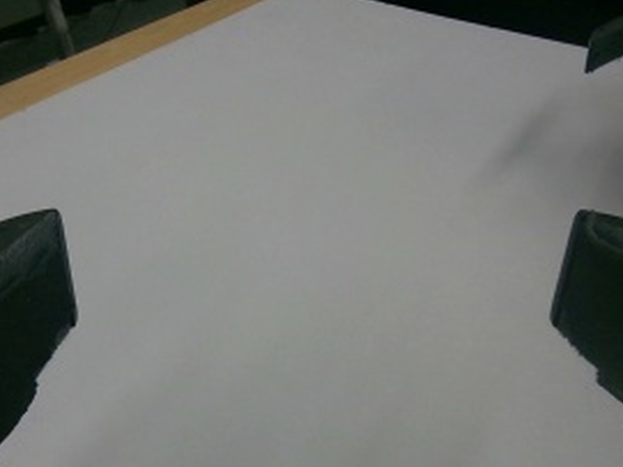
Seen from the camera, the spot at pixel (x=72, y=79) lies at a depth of 0.493 m.
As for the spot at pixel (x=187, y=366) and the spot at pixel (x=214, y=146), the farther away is the spot at pixel (x=214, y=146).
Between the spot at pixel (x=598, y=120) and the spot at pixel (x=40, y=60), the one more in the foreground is the spot at pixel (x=598, y=120).
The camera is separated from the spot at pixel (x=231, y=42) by 0.521 m.
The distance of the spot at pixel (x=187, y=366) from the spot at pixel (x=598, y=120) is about 0.374 m.
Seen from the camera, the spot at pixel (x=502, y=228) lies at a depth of 0.320 m.
